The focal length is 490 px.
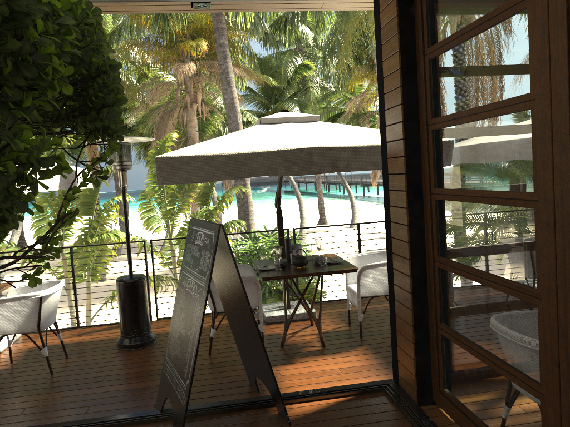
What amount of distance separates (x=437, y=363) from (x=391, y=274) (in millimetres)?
709

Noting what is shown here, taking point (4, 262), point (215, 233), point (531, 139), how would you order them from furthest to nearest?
1. point (4, 262)
2. point (215, 233)
3. point (531, 139)

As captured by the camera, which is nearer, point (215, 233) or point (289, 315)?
point (215, 233)

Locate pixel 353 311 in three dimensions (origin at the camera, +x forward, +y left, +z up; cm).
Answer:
(585, -81, -128)

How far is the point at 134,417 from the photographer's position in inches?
138

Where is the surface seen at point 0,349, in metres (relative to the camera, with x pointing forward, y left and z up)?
(5.15, 2.97, -1.52)

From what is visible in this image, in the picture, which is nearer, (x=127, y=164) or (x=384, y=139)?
(x=384, y=139)

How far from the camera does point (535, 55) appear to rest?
213 centimetres

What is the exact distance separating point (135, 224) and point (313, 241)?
28.3 metres

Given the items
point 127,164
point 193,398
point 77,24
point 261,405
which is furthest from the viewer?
point 127,164

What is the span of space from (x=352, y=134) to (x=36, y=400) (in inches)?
133

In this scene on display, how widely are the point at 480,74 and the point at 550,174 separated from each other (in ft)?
2.51

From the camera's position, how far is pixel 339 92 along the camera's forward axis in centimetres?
3203

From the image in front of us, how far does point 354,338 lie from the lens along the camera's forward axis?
4.91 m

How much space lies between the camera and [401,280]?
3.55m

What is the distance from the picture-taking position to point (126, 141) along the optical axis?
5.36 metres

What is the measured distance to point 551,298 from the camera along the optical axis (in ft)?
7.04

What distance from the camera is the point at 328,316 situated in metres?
5.72

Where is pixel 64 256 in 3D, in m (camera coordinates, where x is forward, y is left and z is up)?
(11.21, 5.01, -1.19)

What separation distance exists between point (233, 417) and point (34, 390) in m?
1.88

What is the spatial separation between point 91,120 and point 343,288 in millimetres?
14795

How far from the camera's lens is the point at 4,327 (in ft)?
14.4

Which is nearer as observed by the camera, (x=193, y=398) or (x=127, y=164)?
(x=193, y=398)
